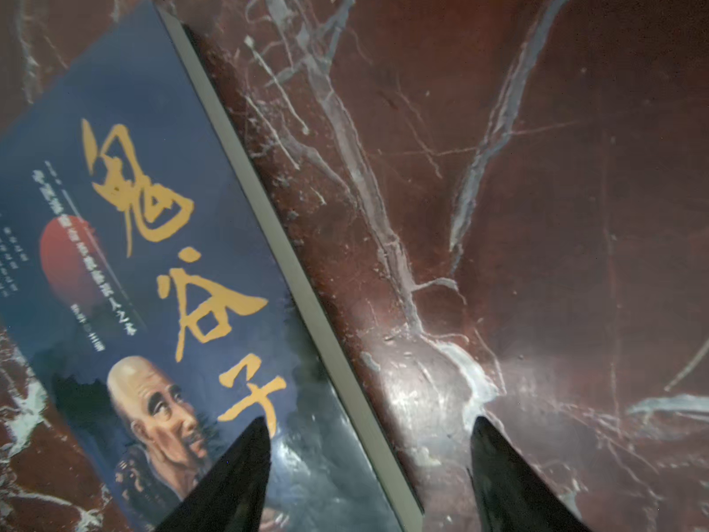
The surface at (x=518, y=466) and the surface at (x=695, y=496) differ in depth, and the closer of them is the surface at (x=518, y=466).
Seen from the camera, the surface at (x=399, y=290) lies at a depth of 11 cm.
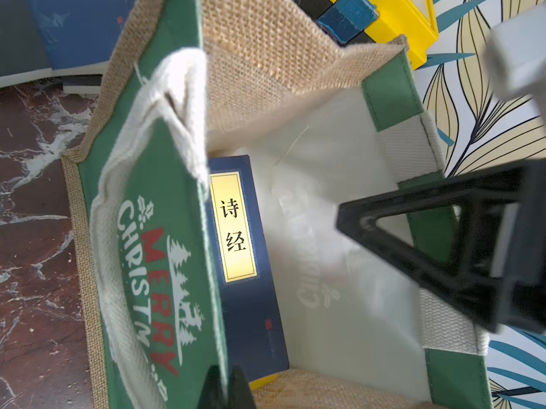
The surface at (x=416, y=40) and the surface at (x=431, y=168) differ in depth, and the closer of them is the surface at (x=431, y=168).
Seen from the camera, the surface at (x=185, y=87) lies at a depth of 9 cm.
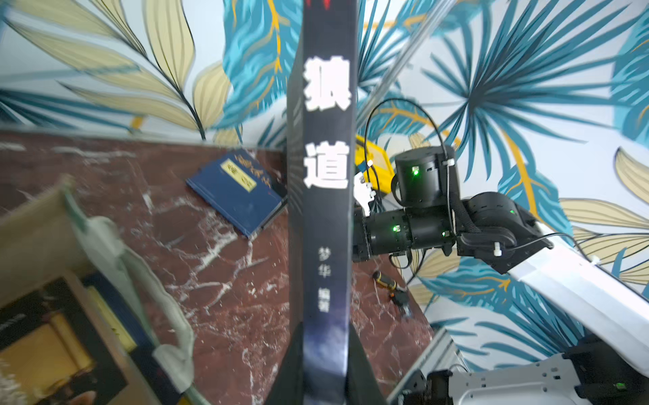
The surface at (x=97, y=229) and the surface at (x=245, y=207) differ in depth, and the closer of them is the surface at (x=97, y=229).
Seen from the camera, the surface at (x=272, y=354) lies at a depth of 43 cm.
